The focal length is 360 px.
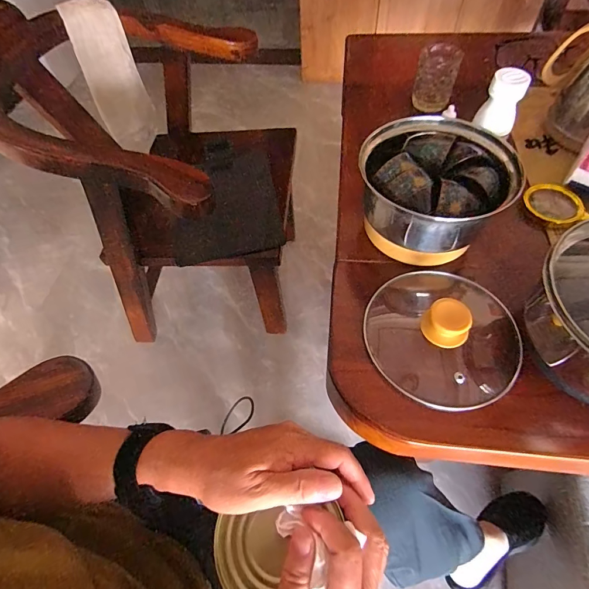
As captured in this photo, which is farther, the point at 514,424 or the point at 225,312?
the point at 225,312

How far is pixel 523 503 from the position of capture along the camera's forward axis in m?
0.712

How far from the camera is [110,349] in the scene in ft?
3.796

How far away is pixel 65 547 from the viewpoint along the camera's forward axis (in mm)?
255

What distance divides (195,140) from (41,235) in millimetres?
832

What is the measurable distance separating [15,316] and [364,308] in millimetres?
1316

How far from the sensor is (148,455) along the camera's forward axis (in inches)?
11.17

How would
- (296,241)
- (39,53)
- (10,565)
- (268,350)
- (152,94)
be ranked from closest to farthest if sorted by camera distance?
(10,565) → (39,53) → (152,94) → (268,350) → (296,241)

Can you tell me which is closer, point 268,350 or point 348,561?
point 348,561

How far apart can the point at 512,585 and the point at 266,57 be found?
259.7 centimetres

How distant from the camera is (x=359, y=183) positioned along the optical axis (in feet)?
1.575

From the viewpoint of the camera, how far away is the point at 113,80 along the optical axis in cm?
89.0

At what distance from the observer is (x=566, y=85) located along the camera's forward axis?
1.743ft

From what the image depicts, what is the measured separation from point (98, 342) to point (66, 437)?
37.56 inches

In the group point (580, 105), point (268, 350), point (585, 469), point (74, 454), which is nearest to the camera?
point (74, 454)

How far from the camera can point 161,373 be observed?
3.716 ft

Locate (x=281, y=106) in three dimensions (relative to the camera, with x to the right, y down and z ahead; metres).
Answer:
(-0.067, -0.957, 1.856)

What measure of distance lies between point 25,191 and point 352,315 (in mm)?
1689

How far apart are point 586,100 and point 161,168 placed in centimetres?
64.5

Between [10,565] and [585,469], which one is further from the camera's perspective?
[585,469]

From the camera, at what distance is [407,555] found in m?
0.402

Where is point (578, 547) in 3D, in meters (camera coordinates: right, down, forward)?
(0.459, 0.410, 0.590)

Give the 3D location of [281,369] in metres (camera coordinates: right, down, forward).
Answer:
(-0.040, 0.226, 1.107)
